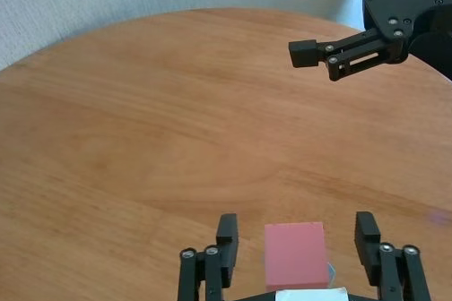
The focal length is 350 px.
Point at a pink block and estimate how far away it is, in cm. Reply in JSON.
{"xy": [295, 253], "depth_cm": 16.4}
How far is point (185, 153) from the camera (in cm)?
32.1
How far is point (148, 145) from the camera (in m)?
0.327
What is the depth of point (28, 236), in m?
0.270
